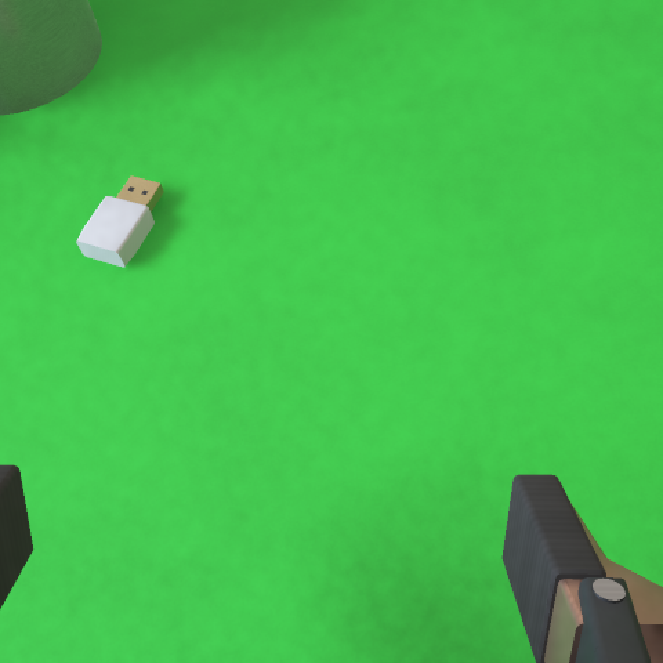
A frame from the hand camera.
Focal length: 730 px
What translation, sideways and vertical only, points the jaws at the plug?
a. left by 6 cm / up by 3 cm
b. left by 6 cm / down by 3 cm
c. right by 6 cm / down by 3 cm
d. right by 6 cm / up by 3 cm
a. left by 6 cm / up by 3 cm
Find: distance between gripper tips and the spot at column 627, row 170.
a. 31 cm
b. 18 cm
b. 18 cm
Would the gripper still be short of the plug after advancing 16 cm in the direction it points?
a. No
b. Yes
a. No
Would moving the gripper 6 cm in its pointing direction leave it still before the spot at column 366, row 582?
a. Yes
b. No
b. No
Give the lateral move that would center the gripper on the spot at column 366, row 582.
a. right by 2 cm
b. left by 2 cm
a. right by 2 cm
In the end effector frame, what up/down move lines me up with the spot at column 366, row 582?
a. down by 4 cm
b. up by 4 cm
a. down by 4 cm
